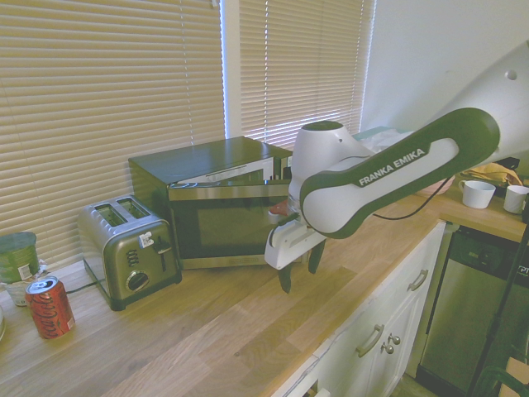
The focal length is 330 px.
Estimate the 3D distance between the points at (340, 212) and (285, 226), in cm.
16.5
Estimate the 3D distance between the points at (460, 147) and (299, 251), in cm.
34.6
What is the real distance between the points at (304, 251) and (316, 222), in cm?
19.3
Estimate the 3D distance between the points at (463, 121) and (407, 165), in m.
0.068
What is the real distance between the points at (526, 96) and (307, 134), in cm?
27.5
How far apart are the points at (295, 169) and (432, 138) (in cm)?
24.2
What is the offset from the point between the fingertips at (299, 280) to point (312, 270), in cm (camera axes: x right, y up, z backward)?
3.0, 1.7, -2.1
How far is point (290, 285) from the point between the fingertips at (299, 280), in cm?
5.0
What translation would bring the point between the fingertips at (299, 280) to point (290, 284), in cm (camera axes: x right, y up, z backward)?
-2.3, 0.3, 4.6
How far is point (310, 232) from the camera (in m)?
0.623
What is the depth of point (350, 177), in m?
0.411
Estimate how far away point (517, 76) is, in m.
0.322
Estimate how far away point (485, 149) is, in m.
0.329
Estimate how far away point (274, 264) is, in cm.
58.4
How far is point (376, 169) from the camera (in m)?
0.389
